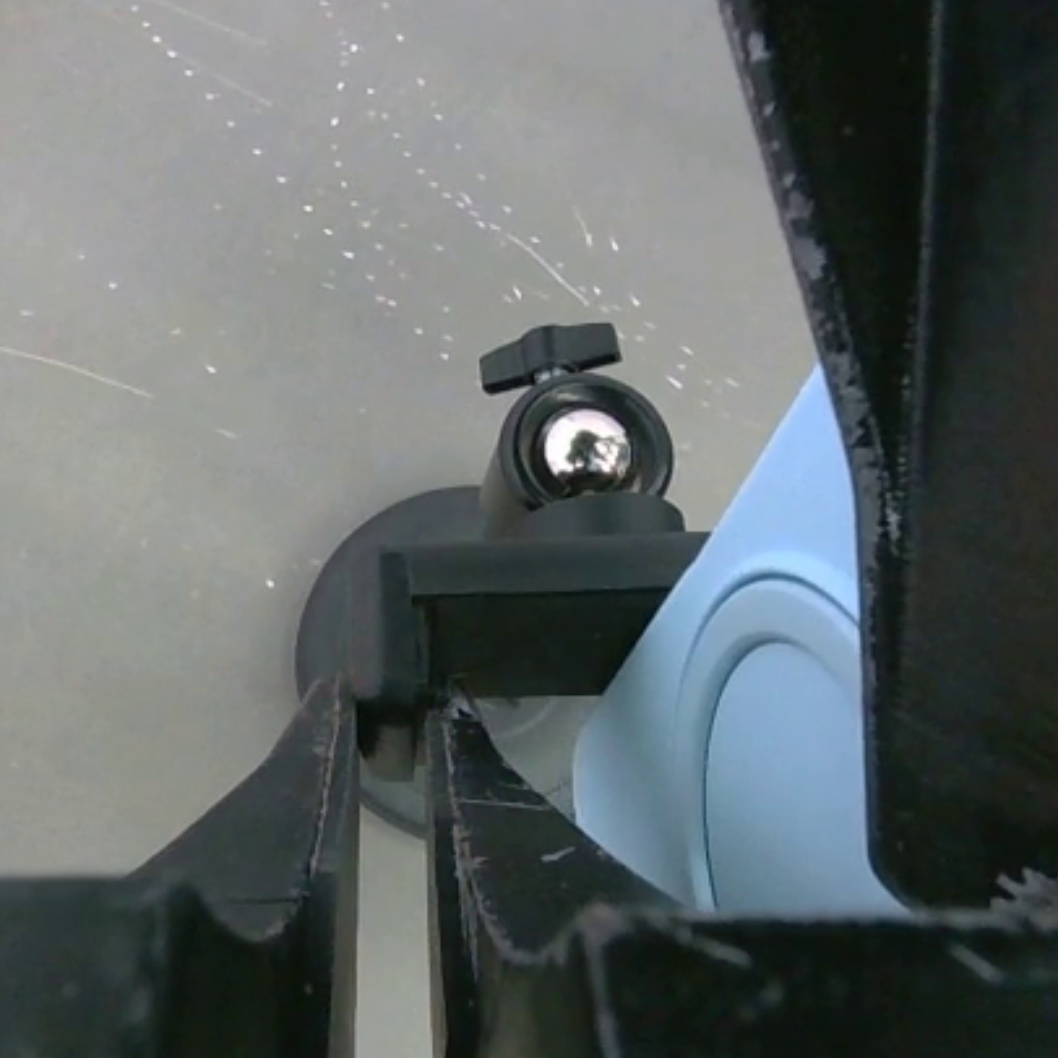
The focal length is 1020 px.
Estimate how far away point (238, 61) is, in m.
0.38
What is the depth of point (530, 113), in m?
0.37
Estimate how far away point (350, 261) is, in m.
0.36
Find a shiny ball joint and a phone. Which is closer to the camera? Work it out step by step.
Shiny ball joint: at (585, 444), depth: about 16.0 cm
Phone: at (767, 730), depth: about 10.0 cm
Depths: 10.0 < 16.0
Answer: phone
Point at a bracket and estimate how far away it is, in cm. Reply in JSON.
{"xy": [545, 600], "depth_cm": 13.3}
